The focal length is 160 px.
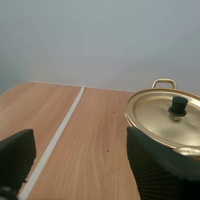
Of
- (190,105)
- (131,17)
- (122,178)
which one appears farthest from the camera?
(131,17)

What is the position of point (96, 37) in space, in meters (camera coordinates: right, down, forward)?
(-0.008, -0.167, 0.429)

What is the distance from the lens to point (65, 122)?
36.2 centimetres

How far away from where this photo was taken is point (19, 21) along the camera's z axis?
0.441m

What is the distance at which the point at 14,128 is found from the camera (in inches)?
13.46

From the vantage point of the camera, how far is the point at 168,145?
0.211 metres

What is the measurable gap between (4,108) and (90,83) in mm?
247

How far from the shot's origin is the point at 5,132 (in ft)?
1.078

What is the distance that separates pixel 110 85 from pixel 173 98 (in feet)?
0.839

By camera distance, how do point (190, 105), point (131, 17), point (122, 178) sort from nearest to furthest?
point (122, 178)
point (190, 105)
point (131, 17)

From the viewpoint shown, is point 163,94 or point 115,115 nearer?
point 163,94

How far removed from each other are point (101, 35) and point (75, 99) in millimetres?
185

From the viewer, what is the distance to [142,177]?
3.46 inches

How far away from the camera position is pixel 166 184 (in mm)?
63

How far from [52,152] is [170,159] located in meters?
0.258

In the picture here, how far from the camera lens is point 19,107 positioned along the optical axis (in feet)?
1.348

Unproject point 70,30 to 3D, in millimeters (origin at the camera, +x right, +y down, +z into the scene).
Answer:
(-79, -187, 432)

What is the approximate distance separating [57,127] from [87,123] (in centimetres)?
6.6

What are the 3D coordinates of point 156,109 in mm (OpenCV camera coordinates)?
(98, 17, 283)

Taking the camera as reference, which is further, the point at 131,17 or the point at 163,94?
the point at 131,17

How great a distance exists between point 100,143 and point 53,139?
3.64 inches

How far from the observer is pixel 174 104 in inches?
10.24

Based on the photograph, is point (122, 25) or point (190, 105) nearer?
point (190, 105)
